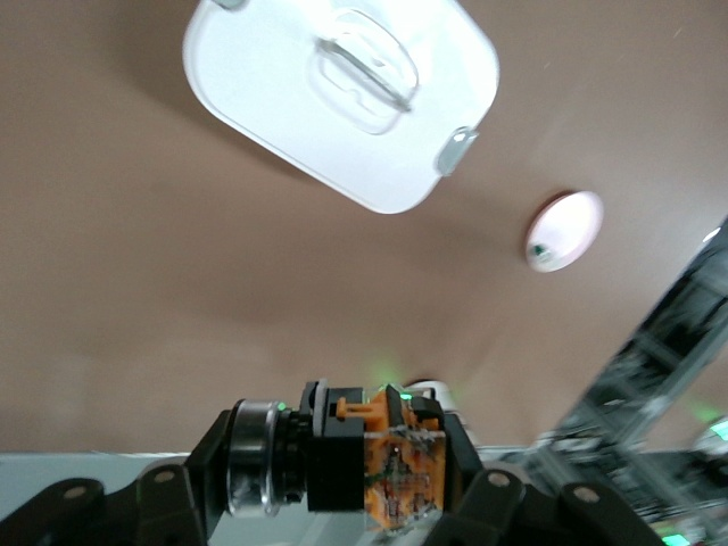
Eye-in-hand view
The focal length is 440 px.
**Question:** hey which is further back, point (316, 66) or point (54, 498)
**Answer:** I'd go with point (316, 66).

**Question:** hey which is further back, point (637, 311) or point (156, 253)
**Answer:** I'd go with point (637, 311).

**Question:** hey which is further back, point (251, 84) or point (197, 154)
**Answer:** I'd go with point (197, 154).

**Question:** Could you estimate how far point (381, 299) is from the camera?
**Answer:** Estimated at 847 mm.

